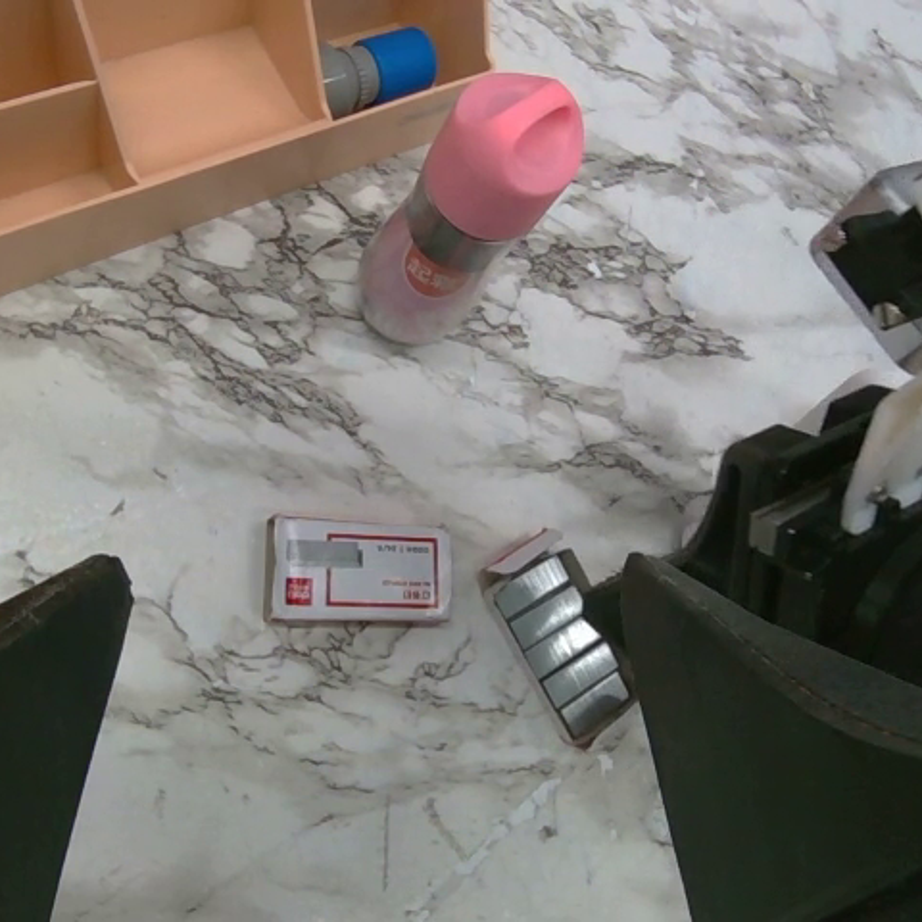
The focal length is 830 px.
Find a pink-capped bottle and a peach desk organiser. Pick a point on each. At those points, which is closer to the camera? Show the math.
Pink-capped bottle: pixel (504, 154), depth ≈ 23.4 cm
Peach desk organiser: pixel (73, 145), depth ≈ 29.5 cm
Comparison: 23.4 < 29.5
Closer: pink-capped bottle
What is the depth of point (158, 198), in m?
0.304
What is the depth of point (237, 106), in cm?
33.0
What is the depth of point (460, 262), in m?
0.284
